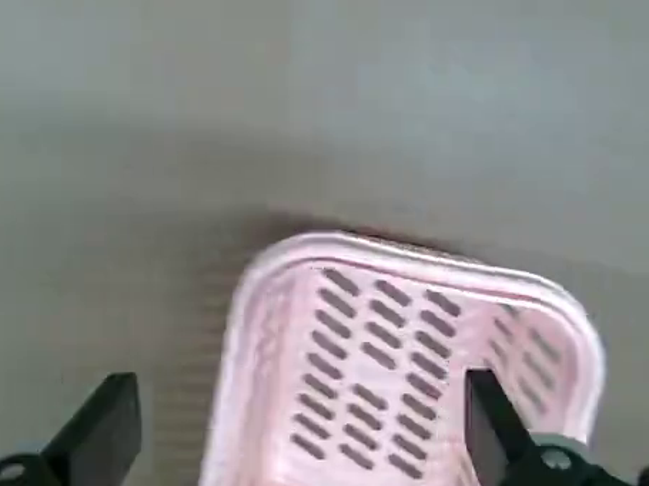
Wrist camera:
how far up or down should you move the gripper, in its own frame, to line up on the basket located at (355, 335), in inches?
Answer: 4.1in down
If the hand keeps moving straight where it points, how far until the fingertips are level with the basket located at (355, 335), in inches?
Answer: 11.1in
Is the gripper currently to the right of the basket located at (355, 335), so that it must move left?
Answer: No
